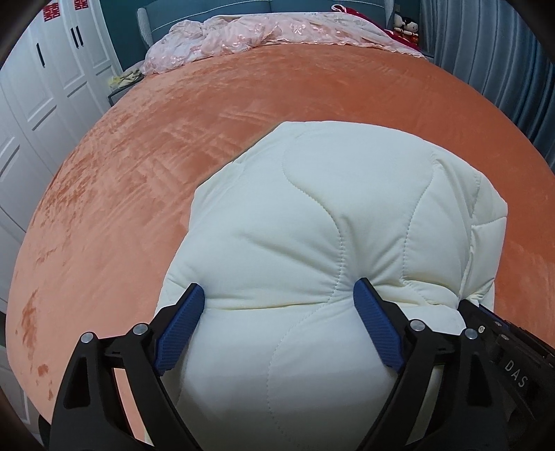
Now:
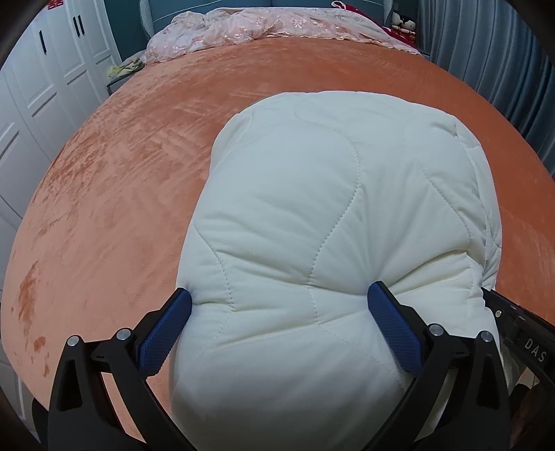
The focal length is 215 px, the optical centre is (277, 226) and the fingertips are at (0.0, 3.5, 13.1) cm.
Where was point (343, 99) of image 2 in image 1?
[340, 136]
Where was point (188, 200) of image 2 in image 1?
[167, 250]
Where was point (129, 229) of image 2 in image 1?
[116, 273]
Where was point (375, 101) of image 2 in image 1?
[371, 139]
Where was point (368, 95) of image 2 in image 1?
[366, 130]
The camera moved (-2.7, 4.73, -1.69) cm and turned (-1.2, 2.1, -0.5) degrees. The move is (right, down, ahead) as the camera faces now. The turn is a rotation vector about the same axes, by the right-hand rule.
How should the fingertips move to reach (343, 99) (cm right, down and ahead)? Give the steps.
Same point in image 1: (340, 136)
Lens distortion: too large to triangulate
Estimated depth ~ 15.3 cm
Right of the camera ~ 5.6 cm
Down from the camera ~ -10.7 cm
Offset = (right, down, depth) - fingertips = (5.6, -10.7, 15.3) - (0.0, 3.5, 13.1) = (5.6, -14.2, 2.2) cm
Would closing now pinch that exact spot? no
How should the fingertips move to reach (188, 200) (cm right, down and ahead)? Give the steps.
Same point in image 1: (167, 250)
Lens distortion: too large to triangulate
Estimated depth ~ 22.2 cm
Right of the camera ~ -9.9 cm
Down from the camera ~ -2.8 cm
Offset = (right, down, depth) - fingertips = (-9.9, -2.8, 22.2) - (0.0, 3.5, 13.1) = (-9.9, -6.3, 9.1) cm
Would closing now pinch that exact spot? no
